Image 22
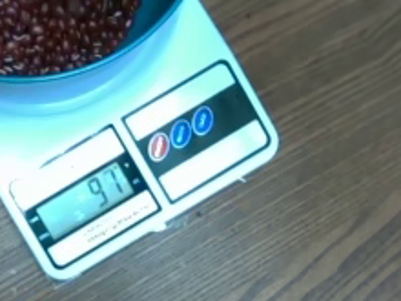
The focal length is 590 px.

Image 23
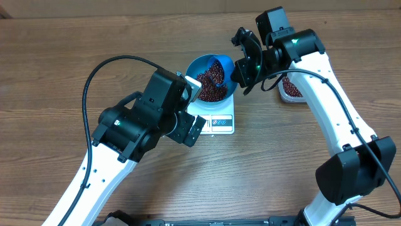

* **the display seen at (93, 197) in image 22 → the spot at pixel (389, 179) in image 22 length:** 6.9 inches
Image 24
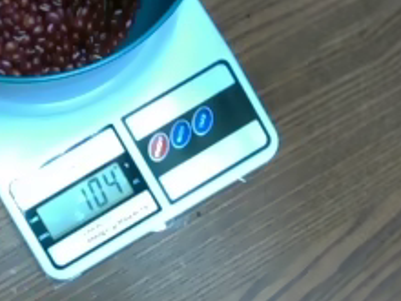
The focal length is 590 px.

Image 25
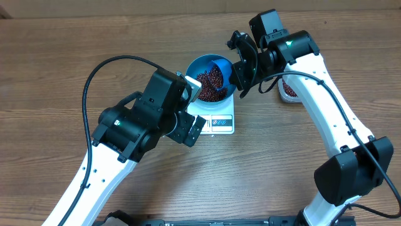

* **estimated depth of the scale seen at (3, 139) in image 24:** 12.6 inches
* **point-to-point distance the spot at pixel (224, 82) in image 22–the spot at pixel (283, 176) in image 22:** 2.6 inches
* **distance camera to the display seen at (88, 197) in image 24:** 12.8 inches
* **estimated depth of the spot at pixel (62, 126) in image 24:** 12.9 inches
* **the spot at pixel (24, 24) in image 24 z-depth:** 11.6 inches
